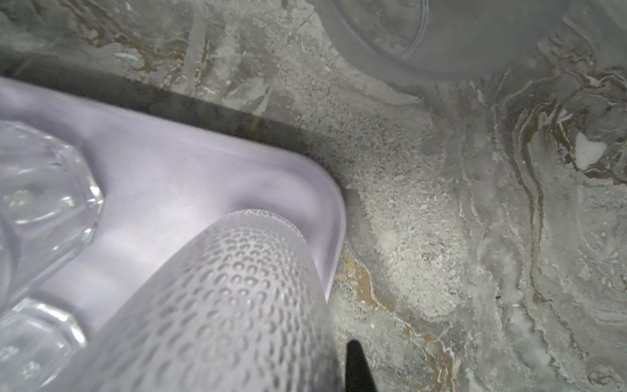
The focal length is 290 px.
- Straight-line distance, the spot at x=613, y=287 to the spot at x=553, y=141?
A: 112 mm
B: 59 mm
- A
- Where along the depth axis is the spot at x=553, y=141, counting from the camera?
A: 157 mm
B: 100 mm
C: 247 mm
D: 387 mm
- A
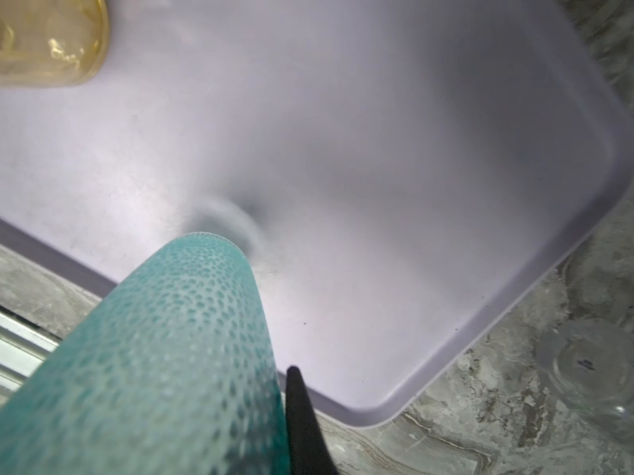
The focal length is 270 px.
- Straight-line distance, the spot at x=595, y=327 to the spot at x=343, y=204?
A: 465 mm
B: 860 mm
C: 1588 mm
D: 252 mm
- D
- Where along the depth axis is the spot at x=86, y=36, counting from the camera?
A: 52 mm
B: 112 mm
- B
